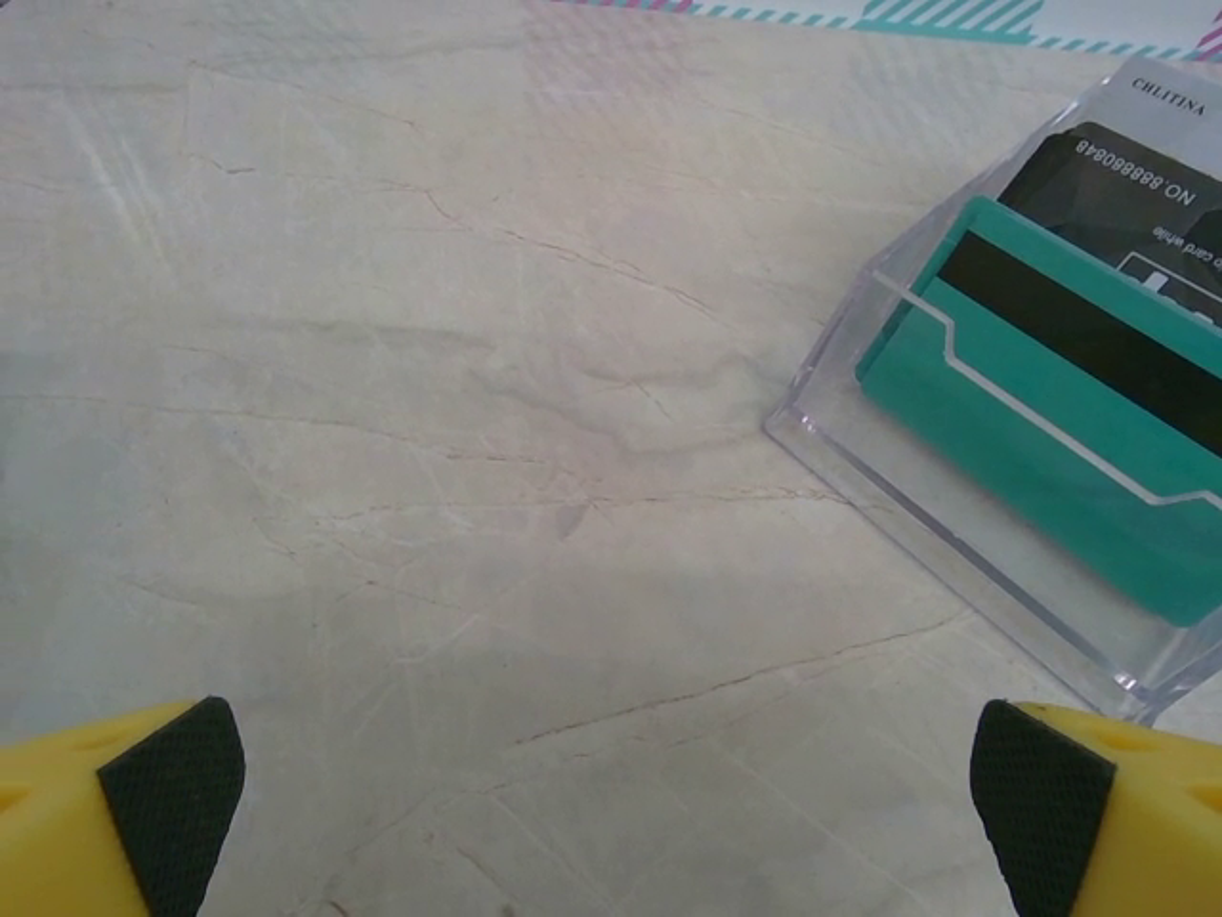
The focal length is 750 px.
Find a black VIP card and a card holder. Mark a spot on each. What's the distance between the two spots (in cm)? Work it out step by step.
Black VIP card: at (1117, 199), depth ≈ 16.9 cm
Card holder: at (1062, 383), depth ≈ 16.6 cm
Offset in the image plane ≈ 4.4 cm
Depth offset = 16.9 − 16.6 = 0.3 cm
Straight-line distance = √(offset in the image plane² + depth offset²) = √(4.4² + 0.3²) = 4.4 cm
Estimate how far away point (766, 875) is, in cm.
13.5
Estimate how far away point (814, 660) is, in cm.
16.1
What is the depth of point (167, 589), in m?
0.161
